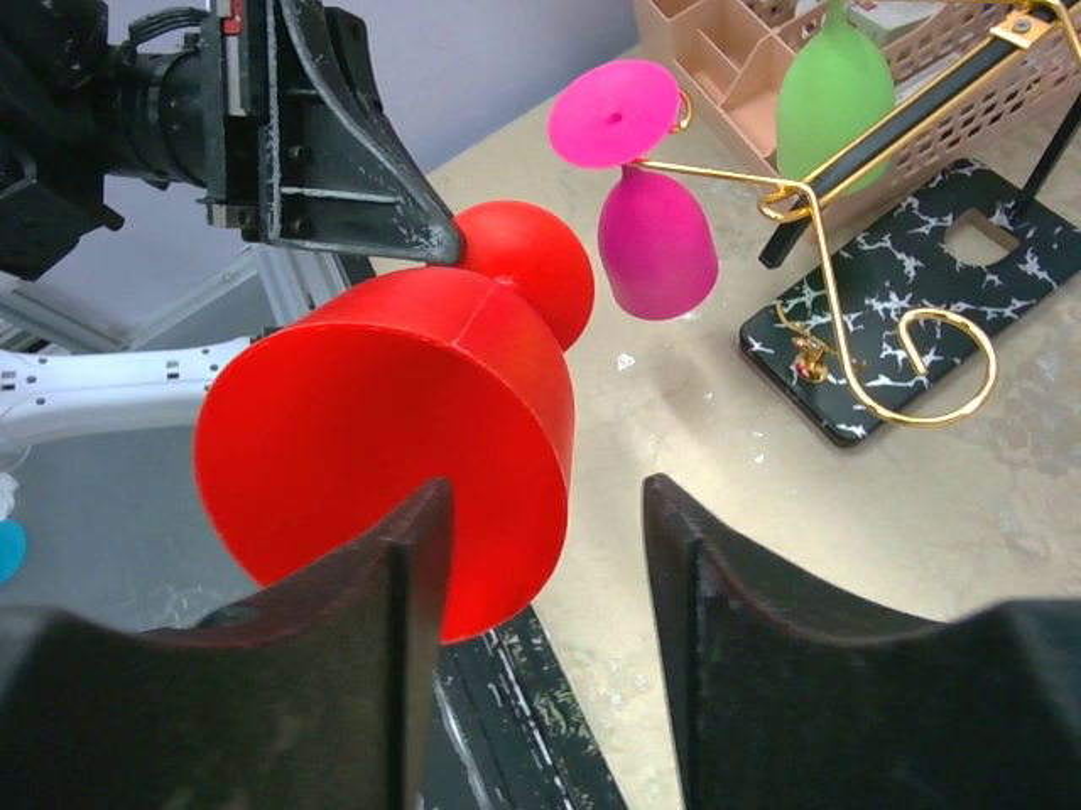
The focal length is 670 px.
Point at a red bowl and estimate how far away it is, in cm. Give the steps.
Position in the image: (380, 446)
Opposite edges: (214, 380), (567, 491)
Size in the image = √((567 − 214)² + (491 − 380)²) = 370 px
Real size ≈ 7.6 cm
Depth = focal length × real size / size in the image = 670 × 7.6 / 370 = 13.8 cm
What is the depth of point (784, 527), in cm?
53.7
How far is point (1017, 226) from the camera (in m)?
0.547
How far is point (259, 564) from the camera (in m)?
0.155
